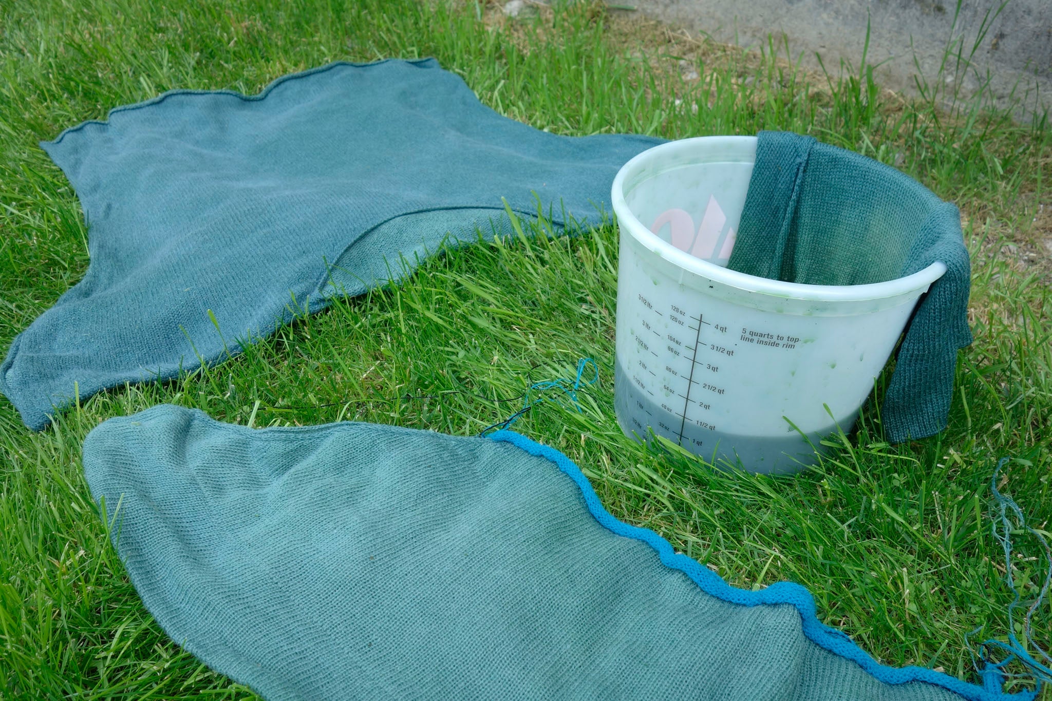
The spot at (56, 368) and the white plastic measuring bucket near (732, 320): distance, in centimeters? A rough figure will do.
57 centimeters
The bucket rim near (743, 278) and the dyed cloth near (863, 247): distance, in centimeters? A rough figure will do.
20 centimeters
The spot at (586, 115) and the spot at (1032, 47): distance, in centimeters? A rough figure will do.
46 centimeters
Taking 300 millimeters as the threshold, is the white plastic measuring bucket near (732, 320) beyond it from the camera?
yes
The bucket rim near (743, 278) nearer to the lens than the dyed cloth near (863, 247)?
yes
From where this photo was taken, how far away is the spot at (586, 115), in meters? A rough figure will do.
1.19 meters
